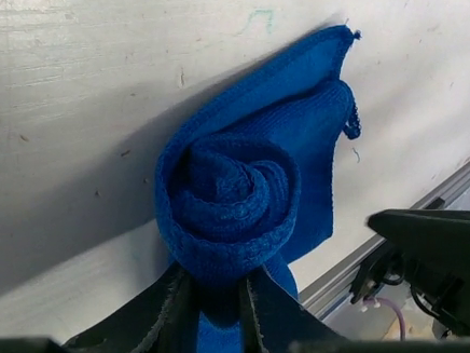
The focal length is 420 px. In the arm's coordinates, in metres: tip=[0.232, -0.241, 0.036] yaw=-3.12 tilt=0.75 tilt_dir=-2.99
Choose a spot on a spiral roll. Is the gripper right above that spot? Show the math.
Spiral roll: pixel (229, 199)
Spot straight below the gripper: (172, 204)
Offset right in the picture: about 0.000 m
Offset up in the picture: about 0.028 m
Picture right, in the arm's axes = (cos(yaw), sin(yaw)) = (cos(-3.12), sin(-3.12)) = (-1.000, -0.022)
Picture up, in the arm's axes = (-sin(yaw), cos(yaw)) = (0.022, -1.000)
Move = offset right * picture right + offset up * picture up = 0.000 * (-1.000, -0.022) + 0.028 * (0.022, -1.000) = (0.001, -0.028) m
Target = tip + move = (0.232, -0.241) + (0.001, -0.028) = (0.233, -0.269) m
Distance to move = sqrt(0.001^2 + (-0.028)^2) = 0.028 m
Lined up (within 0.02 m)? 0.028 >= 0.02, so no
